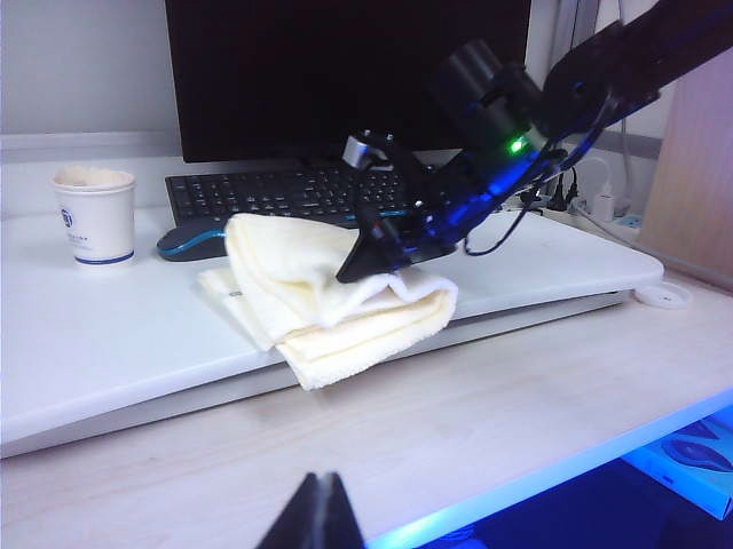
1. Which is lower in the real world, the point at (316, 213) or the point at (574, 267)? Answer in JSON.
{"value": "point at (574, 267)"}
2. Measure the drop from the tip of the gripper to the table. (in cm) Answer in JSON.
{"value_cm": 14.4}
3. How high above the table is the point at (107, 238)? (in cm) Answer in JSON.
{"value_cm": 3.4}
